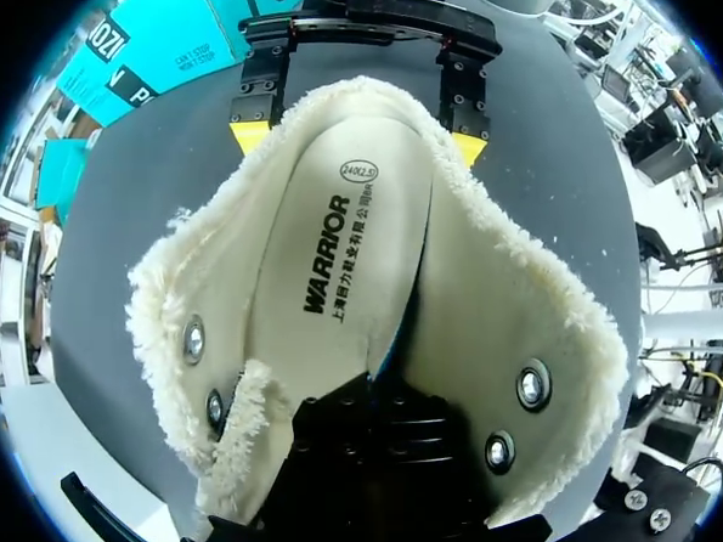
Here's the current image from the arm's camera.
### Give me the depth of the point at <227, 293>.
The depth is 7.4cm.

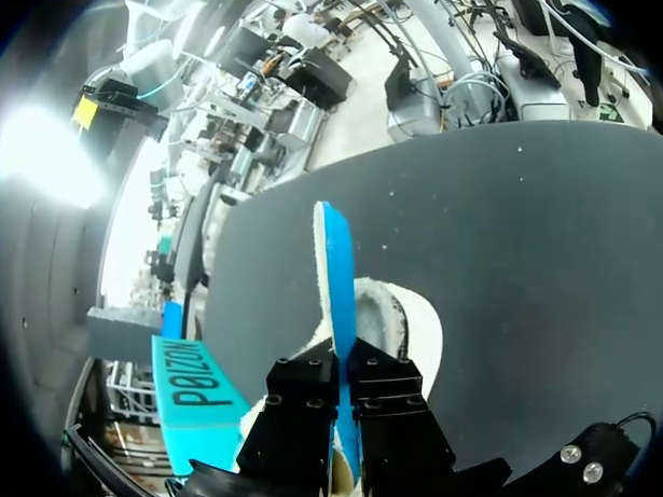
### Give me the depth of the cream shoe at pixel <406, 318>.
The depth is 11.8cm.

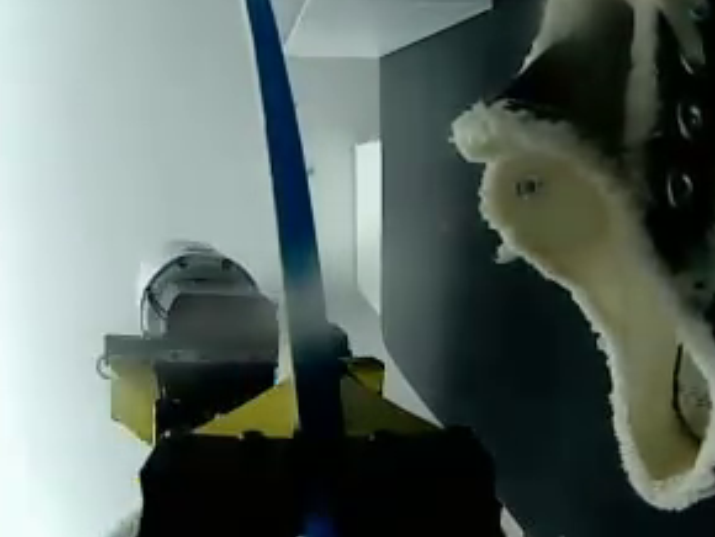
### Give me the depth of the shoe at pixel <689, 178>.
The depth is 10.2cm.

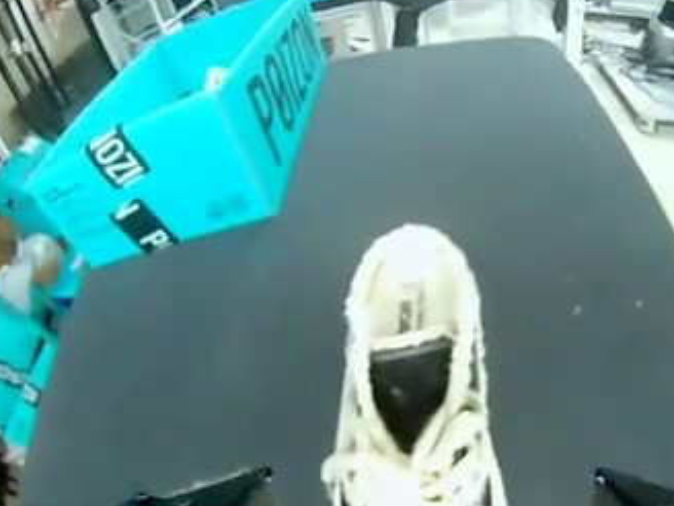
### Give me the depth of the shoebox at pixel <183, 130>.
The depth is 37.3cm.

